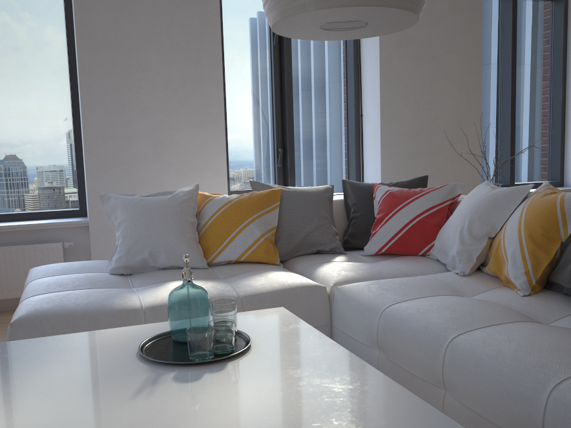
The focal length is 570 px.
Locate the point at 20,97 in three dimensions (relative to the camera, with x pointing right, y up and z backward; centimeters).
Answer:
(-193, 85, -415)

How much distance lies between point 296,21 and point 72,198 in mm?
2894

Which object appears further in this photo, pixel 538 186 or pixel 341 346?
pixel 538 186

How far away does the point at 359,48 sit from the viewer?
3.77 metres

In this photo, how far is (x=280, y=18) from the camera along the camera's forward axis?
1981 millimetres

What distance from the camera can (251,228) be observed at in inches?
120

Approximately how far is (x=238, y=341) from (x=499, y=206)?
1477 millimetres

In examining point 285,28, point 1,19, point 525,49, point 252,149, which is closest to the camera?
point 285,28

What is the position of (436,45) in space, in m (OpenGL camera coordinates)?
(1.25, 1.40, -4.81)

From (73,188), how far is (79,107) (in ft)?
2.02

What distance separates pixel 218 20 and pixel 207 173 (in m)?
1.10

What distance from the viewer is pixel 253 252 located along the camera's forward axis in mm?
3009

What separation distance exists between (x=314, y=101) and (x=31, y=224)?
2.49 m

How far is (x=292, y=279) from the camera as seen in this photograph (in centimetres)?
264

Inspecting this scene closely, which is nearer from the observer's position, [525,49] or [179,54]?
[179,54]

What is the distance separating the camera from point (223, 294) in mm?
2465

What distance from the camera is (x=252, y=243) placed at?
119 inches

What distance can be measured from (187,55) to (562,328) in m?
3.14

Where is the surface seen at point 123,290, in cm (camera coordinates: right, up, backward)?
(-73, -34, -254)

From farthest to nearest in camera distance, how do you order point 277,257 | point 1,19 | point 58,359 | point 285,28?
point 1,19 > point 277,257 > point 285,28 > point 58,359

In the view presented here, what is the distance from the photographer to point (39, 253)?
3.88 m

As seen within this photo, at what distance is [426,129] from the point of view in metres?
4.84
